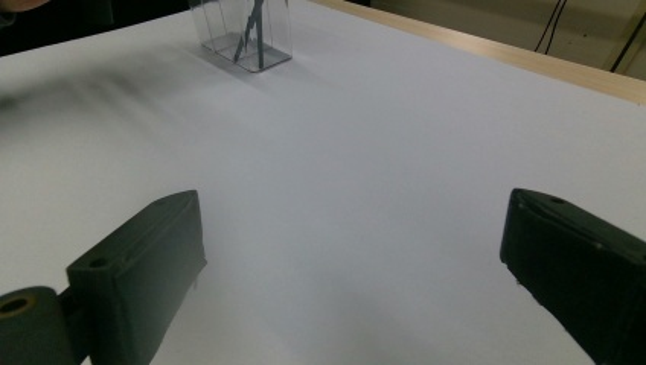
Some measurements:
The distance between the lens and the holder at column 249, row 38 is thirty-four centimetres.
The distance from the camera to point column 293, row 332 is seventeen centimetres.
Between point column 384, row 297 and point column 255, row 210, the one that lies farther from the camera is point column 255, row 210.
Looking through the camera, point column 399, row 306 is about seventeen centimetres away.
